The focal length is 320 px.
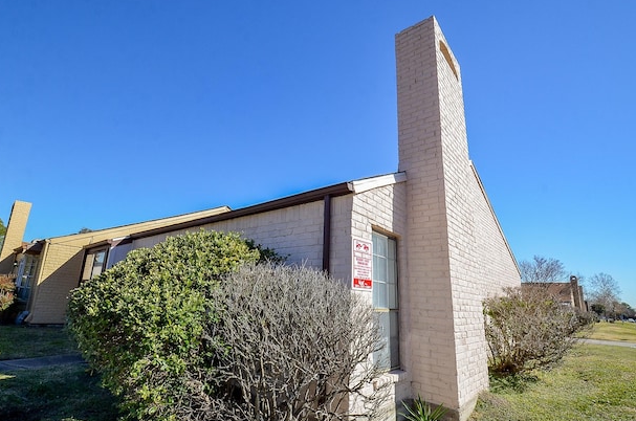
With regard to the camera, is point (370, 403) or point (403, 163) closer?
point (370, 403)

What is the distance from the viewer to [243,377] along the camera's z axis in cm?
365

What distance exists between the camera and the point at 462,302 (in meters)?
5.96

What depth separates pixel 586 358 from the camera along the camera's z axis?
11.0 metres

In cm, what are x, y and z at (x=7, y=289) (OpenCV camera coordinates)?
(-1373, 352, 1414)

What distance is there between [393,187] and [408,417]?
3.82 m

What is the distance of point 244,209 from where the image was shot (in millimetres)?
6623

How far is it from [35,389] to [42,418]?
141 cm

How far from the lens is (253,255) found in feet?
17.3

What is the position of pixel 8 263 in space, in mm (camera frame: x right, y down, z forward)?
(-17714, 3050, 18327)

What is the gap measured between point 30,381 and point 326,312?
20.6 ft

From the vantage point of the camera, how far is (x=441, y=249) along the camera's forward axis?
5.83 m

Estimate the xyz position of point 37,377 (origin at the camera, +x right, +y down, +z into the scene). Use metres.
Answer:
(-5.49, 3.27, 6.21)

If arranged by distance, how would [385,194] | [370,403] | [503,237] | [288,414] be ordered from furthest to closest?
[503,237] → [385,194] → [370,403] → [288,414]

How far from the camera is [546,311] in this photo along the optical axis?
8444mm

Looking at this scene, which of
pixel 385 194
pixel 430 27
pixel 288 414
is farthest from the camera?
pixel 430 27

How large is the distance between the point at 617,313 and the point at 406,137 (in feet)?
241

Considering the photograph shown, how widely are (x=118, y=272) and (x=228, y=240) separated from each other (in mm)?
1669

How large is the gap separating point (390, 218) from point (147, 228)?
12477 millimetres

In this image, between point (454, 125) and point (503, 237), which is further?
point (503, 237)

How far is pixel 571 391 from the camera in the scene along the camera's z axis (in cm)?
691

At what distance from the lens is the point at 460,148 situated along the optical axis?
737cm
